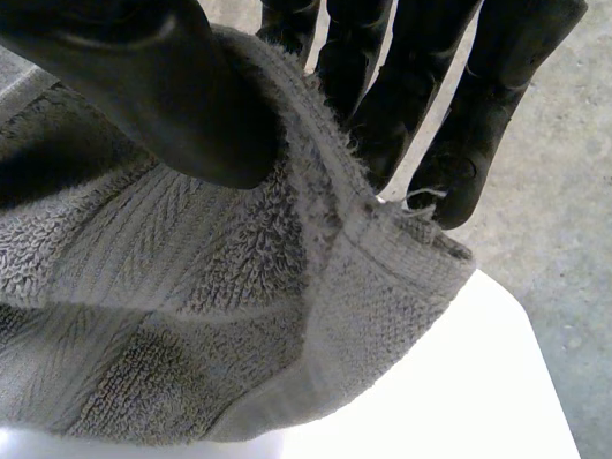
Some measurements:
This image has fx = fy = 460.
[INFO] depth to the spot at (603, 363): 69 centimeters
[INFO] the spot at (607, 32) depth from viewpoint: 56 centimeters
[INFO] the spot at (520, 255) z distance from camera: 67 centimeters
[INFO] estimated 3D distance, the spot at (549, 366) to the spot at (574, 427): 12 centimeters
